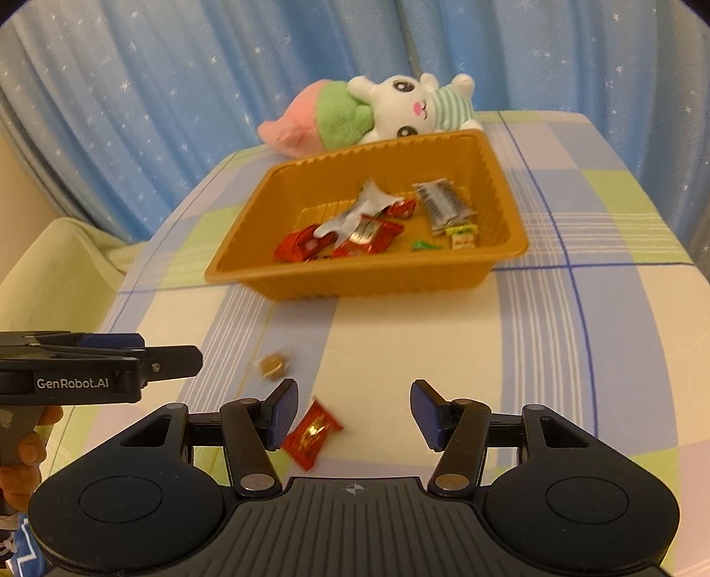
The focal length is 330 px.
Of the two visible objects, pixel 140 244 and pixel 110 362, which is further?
pixel 140 244

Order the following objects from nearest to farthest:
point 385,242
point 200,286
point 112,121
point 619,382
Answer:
point 619,382
point 385,242
point 200,286
point 112,121

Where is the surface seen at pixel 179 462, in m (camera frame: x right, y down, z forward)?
(-0.037, 0.033, 0.058)

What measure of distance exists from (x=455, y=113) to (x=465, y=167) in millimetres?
135

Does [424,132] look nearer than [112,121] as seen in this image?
Yes

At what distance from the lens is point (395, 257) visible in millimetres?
232

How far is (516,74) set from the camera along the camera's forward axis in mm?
466

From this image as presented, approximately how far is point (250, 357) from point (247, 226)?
0.140 m

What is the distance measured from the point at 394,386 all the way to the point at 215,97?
78.4 centimetres

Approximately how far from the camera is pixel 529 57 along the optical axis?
42.4 cm

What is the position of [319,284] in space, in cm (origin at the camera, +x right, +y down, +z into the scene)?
(-3.0, -2.1, 28.9)

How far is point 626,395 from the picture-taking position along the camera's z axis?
0.579ft

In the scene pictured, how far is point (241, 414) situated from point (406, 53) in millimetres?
670

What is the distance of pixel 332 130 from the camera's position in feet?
1.394

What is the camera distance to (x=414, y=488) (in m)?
0.056

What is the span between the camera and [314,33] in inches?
21.41

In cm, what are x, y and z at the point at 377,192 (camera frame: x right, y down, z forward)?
(2.8, -13.9, 38.3)

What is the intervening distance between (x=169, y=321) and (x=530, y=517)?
1.413ft

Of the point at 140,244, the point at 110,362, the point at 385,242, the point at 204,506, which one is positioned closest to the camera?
the point at 204,506

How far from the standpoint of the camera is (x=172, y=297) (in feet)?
1.342

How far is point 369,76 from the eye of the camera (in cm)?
51.6

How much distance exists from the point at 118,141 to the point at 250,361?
1045mm

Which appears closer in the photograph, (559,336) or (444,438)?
(444,438)
